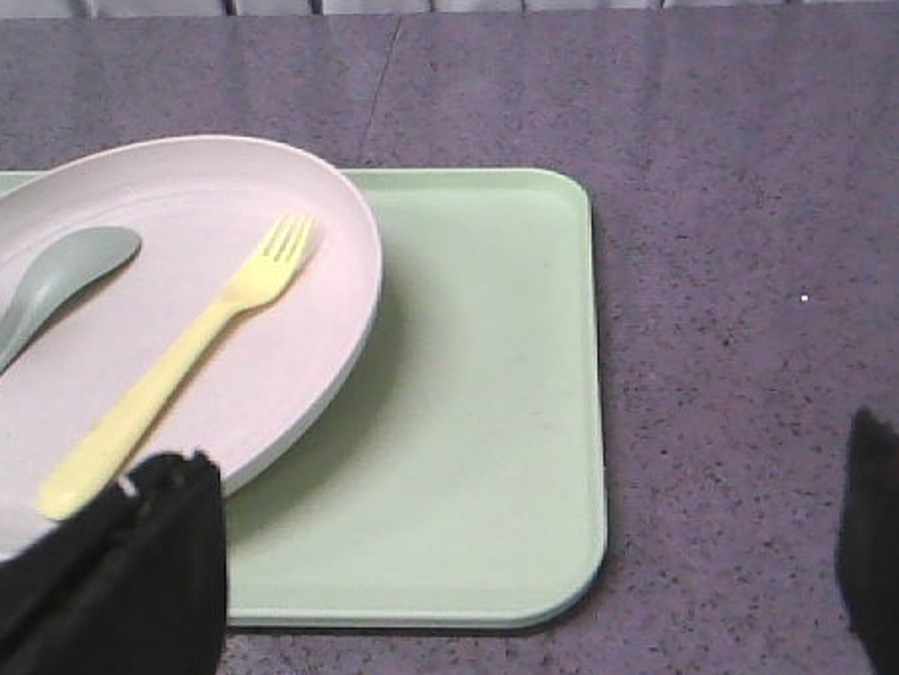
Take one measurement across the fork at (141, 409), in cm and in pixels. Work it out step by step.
Real size ~ 17.4 cm
Opposite edges: (47, 515), (313, 219)
Size in the image = sqrt((313 - 47)**2 + (515 - 219)**2) = 398 px
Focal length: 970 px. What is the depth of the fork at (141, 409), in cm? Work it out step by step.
Depth = focal length * real size / size in the image = 970 * 17.4 / 398 = 42.4 cm
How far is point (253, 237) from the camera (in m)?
0.479
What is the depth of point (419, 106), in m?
0.607
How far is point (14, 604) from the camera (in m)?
0.081
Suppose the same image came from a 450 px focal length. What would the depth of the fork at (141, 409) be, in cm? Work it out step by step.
Depth = focal length * real size / size in the image = 450 * 17.4 / 398 = 19.7 cm
